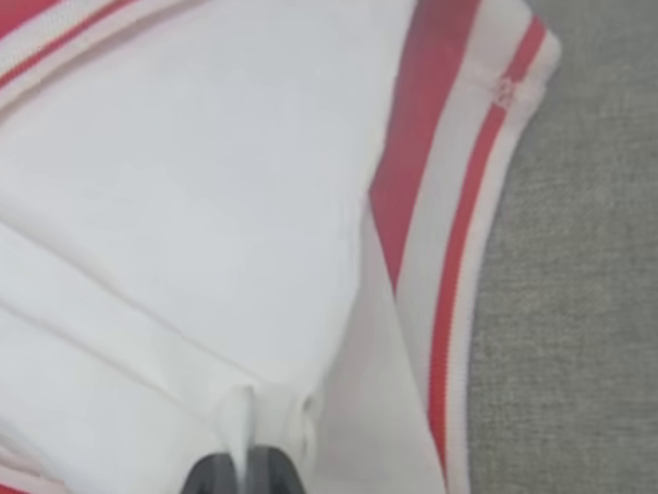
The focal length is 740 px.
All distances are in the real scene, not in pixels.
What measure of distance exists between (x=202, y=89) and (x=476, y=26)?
5.8 cm

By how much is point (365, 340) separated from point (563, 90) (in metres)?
0.064

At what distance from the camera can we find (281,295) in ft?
0.395

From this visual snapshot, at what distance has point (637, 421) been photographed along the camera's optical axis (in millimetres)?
142

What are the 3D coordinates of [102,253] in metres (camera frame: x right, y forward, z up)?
(-0.040, 0.128, -0.001)

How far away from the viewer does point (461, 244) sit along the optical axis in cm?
15.3

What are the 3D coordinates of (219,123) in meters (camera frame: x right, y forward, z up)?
(-0.019, 0.133, 0.021)

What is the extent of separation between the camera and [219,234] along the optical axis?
0.127 m

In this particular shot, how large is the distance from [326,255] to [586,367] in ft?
0.194

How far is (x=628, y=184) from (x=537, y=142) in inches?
0.74

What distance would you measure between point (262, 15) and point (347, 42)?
0.016m

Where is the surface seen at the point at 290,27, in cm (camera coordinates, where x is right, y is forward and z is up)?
(-0.7, 13.4, 3.6)

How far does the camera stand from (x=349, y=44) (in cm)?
13.1

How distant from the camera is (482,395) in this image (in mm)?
148

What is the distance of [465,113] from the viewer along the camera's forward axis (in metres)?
0.157

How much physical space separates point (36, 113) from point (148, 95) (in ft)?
0.078

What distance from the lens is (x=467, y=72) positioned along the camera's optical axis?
15.9 centimetres

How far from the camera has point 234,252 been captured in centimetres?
12.5
